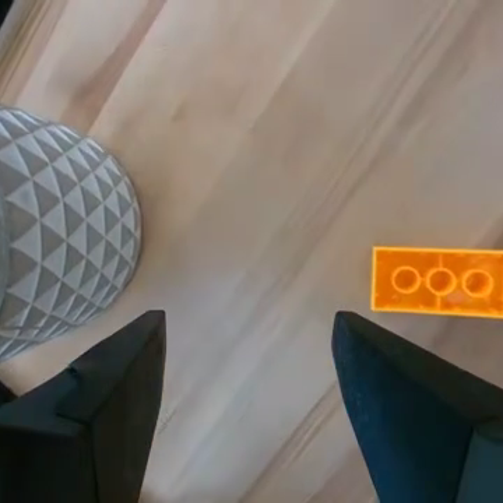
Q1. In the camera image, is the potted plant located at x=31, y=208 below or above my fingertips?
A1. Above.

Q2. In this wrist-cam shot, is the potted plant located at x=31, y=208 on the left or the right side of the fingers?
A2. left

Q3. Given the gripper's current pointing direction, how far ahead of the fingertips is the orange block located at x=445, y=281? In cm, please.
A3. 10.1

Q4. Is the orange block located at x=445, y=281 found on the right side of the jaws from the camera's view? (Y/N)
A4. Y.

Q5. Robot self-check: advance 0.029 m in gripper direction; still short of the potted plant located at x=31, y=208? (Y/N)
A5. Y.

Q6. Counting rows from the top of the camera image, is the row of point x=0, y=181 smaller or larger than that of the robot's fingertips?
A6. Smaller.

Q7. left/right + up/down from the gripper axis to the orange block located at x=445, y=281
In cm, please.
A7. right 9.9, then down 2.9

